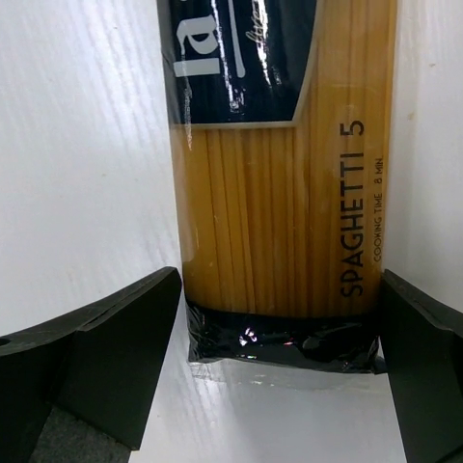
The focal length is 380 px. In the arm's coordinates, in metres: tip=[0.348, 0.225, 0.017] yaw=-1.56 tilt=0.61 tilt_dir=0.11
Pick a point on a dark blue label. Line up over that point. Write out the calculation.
Dark blue label: pixel (234, 53)
Going straight down, the gripper lands at: (274, 277)
Offset right in the image ≈ -0.007 m
Offset up in the image ≈ 0.076 m
Image right, in the arm's axes = (cos(yaw), sin(yaw)) = (cos(-1.56), sin(-1.56)) = (0.011, -1.000)
Image up, in the arm's axes = (-sin(yaw), cos(yaw)) = (1.000, 0.011)
Move = offset right · image right + offset up · image up = -0.007 · (0.011, -1.000) + 0.076 · (1.000, 0.011) = (0.076, 0.008) m
Target = tip + move = (0.348, 0.225) + (0.076, 0.008) = (0.424, 0.233) m
Length of the move = √(0.076² + 0.008²) = 0.076 m
Lined up already (within 0.02 m)? 0.076 ≥ 0.02, so no
